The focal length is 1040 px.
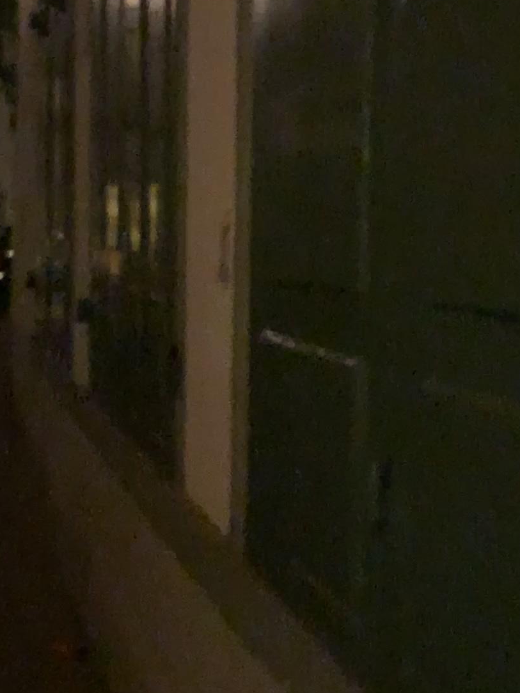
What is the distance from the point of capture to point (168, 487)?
2827mm

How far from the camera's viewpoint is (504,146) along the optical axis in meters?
1.13

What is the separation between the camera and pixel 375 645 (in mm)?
1519

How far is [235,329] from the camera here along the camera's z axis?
2.19 meters

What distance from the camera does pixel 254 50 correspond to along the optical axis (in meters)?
1.99

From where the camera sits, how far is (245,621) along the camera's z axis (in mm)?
2109

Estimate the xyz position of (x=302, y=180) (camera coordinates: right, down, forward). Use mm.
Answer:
(73, -282, 1747)

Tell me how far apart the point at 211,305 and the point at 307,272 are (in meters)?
0.60

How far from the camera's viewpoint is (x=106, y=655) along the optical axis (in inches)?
136

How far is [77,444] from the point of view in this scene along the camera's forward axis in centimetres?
447

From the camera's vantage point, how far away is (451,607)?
4.22 ft

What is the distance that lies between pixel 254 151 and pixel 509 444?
102 centimetres

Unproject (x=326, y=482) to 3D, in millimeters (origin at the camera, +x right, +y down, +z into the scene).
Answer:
(107, 216, 1675)

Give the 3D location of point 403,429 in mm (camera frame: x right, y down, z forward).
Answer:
(193, 111, 1403)
